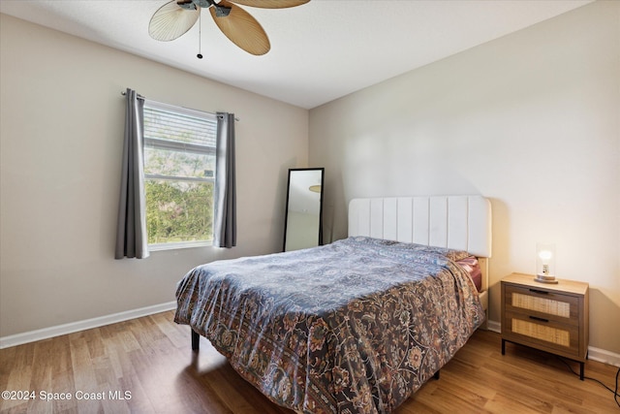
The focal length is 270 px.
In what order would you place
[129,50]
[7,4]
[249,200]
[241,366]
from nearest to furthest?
[241,366] → [7,4] → [129,50] → [249,200]

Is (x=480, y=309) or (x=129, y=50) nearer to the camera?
(x=480, y=309)

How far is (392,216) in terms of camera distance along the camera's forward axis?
3.22 m

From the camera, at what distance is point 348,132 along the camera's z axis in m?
3.97

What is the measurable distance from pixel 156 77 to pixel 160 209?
1.50 metres

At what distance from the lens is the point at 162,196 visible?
3211 mm

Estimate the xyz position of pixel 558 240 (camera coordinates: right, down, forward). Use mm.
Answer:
(2062, 281, 2277)

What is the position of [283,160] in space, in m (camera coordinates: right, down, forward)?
(-0.42, -0.73, 4.29)

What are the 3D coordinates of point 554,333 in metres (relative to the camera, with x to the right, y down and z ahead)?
(1.75, 0.90, 1.97)

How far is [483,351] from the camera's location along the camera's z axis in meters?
2.25

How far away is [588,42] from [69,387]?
14.8 ft

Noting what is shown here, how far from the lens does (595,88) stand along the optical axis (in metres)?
2.12

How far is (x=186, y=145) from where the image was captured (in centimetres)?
336

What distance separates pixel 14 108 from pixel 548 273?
4634 millimetres

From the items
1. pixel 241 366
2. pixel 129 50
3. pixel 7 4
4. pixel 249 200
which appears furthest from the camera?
pixel 249 200

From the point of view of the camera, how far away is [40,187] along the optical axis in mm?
2461

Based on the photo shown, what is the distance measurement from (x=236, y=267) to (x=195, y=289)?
35 cm

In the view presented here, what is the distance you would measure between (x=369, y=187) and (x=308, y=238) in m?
1.11

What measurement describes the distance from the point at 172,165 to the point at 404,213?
9.09 ft

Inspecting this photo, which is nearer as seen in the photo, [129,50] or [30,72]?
[30,72]

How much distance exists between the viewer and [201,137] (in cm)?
349

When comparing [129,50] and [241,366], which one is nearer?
[241,366]

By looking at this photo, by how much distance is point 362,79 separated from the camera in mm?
3455
